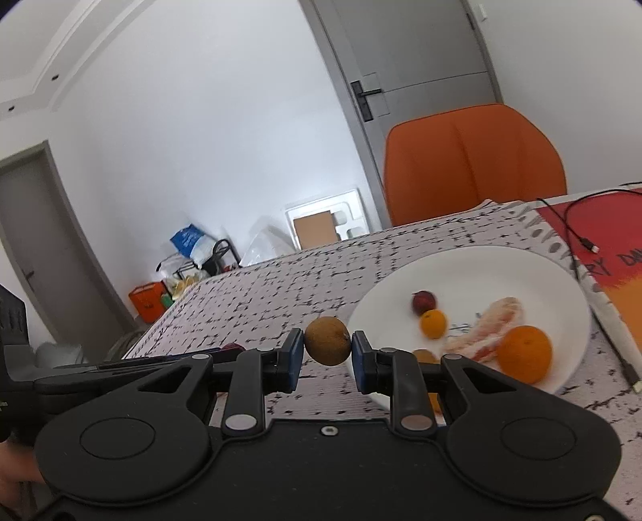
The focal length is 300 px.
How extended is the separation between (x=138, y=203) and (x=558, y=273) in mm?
2484

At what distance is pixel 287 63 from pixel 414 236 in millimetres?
1465

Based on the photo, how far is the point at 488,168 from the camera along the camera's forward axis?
2.113 ft

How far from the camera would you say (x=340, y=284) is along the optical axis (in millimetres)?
392

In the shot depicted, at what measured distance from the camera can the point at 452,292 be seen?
0.28 meters

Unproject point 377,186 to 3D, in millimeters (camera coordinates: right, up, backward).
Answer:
(268, 444, -1640)

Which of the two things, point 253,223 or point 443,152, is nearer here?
point 443,152

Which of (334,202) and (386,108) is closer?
(386,108)

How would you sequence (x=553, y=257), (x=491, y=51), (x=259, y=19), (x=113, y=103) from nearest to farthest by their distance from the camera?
(x=553, y=257) < (x=491, y=51) < (x=259, y=19) < (x=113, y=103)

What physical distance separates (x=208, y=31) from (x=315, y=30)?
2.250ft

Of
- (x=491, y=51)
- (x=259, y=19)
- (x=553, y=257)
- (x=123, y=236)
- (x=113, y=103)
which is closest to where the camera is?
(x=553, y=257)

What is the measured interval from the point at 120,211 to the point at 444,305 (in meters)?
2.57

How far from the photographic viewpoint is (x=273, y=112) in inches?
60.46

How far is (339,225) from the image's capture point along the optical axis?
177.2 centimetres

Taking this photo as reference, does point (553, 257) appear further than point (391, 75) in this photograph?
No

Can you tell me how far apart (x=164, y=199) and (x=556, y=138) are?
237.0cm

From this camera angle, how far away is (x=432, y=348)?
0.784ft

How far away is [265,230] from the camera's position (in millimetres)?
1794

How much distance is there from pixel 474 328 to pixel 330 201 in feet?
5.10

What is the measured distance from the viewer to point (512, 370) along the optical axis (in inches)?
6.42

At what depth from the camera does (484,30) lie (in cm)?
103.1

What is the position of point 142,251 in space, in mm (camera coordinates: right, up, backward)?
(-1581, 108, -2173)

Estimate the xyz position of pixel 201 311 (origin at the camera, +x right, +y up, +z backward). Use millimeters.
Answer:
(-220, -81, -477)
